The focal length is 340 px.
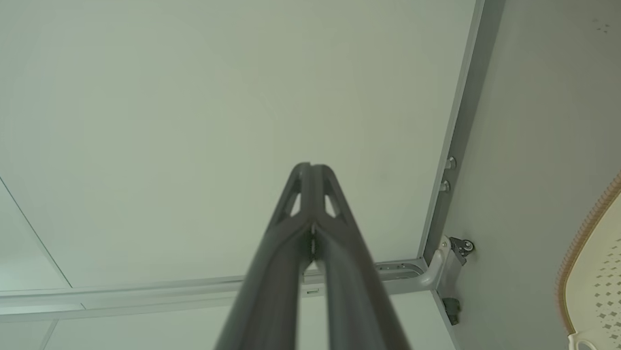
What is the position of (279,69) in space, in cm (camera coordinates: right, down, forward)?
(-7.0, -23.7, 72.8)

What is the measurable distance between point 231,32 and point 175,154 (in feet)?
1.121

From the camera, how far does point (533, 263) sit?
723mm

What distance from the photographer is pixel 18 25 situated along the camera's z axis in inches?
24.20

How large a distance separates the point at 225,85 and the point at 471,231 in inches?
30.07

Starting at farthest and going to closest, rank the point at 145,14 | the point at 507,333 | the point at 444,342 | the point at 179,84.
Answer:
the point at 444,342, the point at 507,333, the point at 179,84, the point at 145,14

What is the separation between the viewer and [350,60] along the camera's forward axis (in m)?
0.733

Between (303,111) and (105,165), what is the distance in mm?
521

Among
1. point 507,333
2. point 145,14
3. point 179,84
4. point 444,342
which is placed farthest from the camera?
point 444,342

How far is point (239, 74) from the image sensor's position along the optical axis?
0.727m

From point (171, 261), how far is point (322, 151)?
0.605m

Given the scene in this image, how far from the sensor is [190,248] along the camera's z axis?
3.392ft

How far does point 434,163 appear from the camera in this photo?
93.3 centimetres

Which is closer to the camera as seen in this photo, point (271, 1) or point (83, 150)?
point (271, 1)

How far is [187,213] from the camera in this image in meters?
0.949

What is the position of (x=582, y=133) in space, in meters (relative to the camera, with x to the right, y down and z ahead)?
(0.459, -0.069, 0.559)

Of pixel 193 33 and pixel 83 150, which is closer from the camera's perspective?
pixel 193 33

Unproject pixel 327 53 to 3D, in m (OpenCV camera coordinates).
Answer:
(0.038, -0.269, 0.718)

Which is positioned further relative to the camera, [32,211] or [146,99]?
[32,211]

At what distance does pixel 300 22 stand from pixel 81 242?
35.10 inches

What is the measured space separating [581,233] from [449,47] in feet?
1.586

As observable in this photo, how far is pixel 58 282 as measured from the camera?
1.069 meters

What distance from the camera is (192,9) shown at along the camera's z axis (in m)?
0.636
